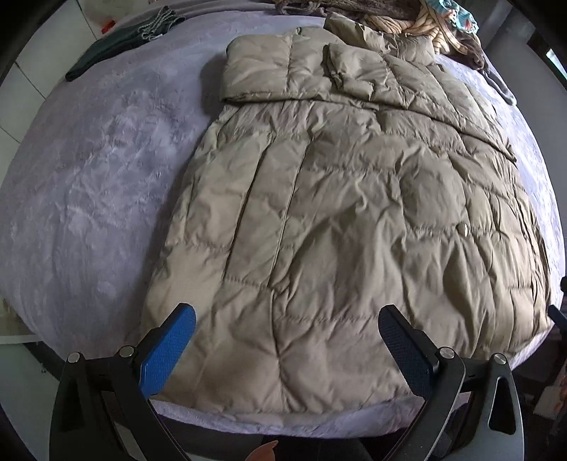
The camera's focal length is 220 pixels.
Prompt: Looking at this photo, would you say point (255, 367) is nearer to the camera than point (312, 207)? (Y/N)
Response: Y

Prompt: What depth would a depth sensor at the camera report for point (456, 222)? Answer in a sentence.
Response: The z-distance from the camera to point (456, 222) is 16 centimetres.

Prompt: Depth reading at point (388, 279)? Answer in a sentence.
Response: The z-distance from the camera to point (388, 279) is 15 centimetres.

